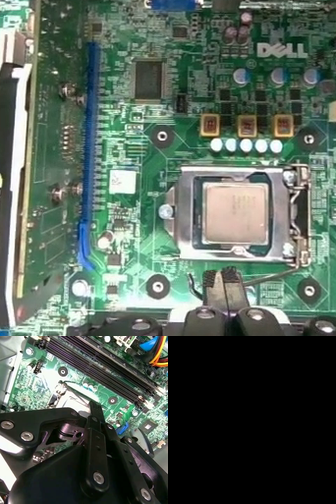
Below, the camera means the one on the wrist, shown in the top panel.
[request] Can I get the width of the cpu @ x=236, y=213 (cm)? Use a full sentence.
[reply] To fit around the cpu @ x=236, y=213, the fingers should spread 3.2 cm.
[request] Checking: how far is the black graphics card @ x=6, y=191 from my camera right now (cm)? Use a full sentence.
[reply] The depth of the black graphics card @ x=6, y=191 is 12.9 cm.
